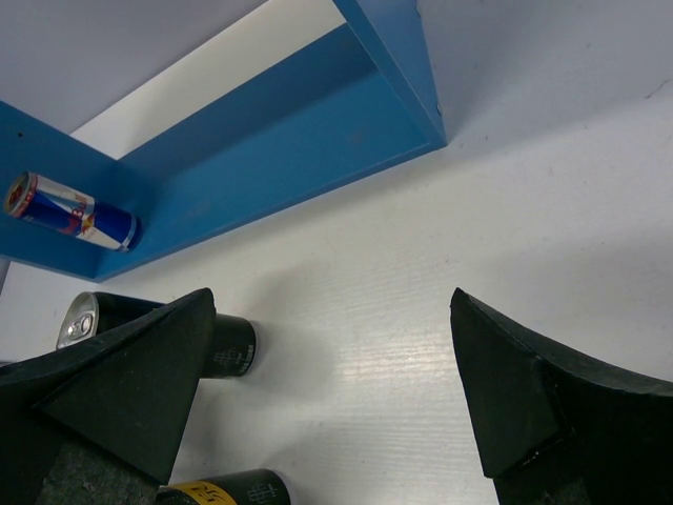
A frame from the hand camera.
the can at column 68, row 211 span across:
0.05 metres
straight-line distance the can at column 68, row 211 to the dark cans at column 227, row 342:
0.27 metres
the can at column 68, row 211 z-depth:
0.46 metres
